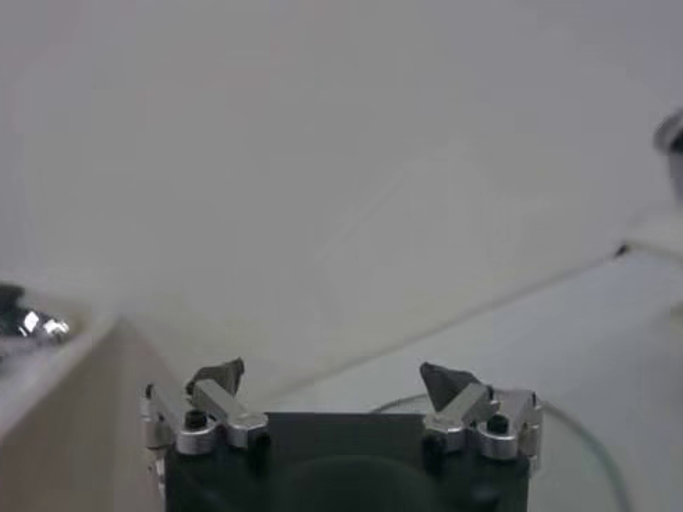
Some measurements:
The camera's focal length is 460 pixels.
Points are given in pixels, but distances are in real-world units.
Please compute the straight-line distance between the spot at 111,465 and the spot at 177,299. No need to be exact.
Answer: ~28cm.
Where along the depth axis is the spot at 571,281, counting from the camera? No need to be exact.
Answer: ~60cm.
So how far away from us is the spot at 177,299 in this picture? No need to be exact.
Answer: ~59cm.
How far into the scene is the spot at 111,465, counting from the camera? No need to be exact.
Answer: ~64cm.
Tell me how far into the scene the spot at 66,304 sits, measured from the camera. No need to be exact.
Answer: ~56cm.
is the camera less than 40cm away from the spot at 305,309
Answer: No.
